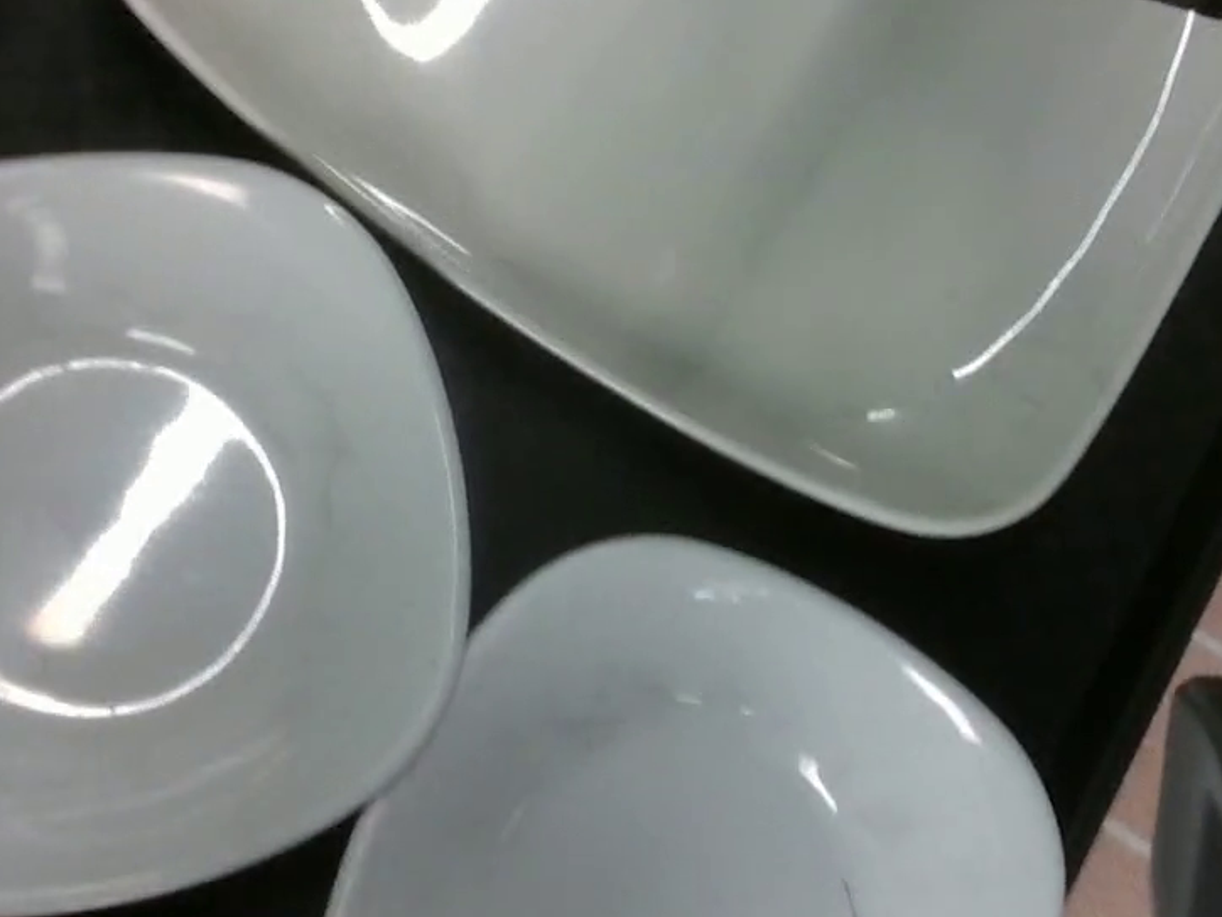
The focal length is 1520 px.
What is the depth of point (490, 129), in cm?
32.3
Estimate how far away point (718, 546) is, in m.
0.32
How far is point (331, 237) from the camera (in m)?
0.28
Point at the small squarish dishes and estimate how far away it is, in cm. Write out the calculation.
Location: (61, 536)
Edge pixels: (17, 160), (100, 907)
Apparent span = √((100 − 17)² + (907 − 160)²) = 752 px
Real span ≈ 13.0 cm
Depth = focal length × real span / apparent span = 1520 × 13.0 / 752 = 26.3 cm
